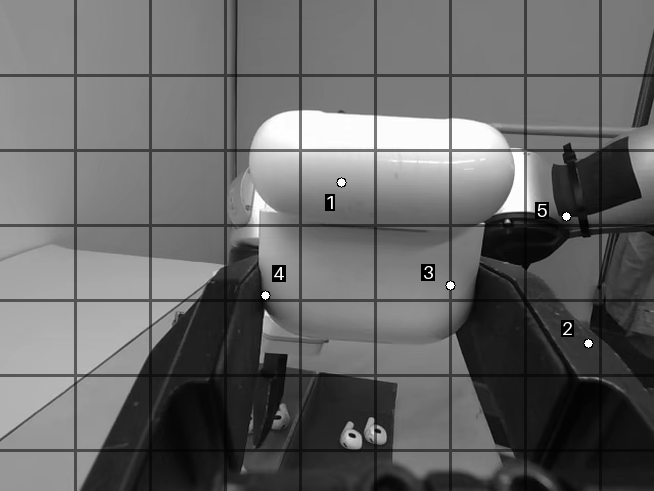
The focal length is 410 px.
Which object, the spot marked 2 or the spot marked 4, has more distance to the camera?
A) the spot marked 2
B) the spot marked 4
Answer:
B) the spot marked 4
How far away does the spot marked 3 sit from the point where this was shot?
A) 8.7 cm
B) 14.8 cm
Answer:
A) 8.7 cm
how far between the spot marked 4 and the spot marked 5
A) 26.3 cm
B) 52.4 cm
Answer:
A) 26.3 cm
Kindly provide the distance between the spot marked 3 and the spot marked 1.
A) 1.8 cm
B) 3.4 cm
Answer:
B) 3.4 cm
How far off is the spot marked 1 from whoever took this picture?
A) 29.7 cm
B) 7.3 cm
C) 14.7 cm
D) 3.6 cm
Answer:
B) 7.3 cm
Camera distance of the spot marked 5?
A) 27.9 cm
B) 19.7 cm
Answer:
A) 27.9 cm
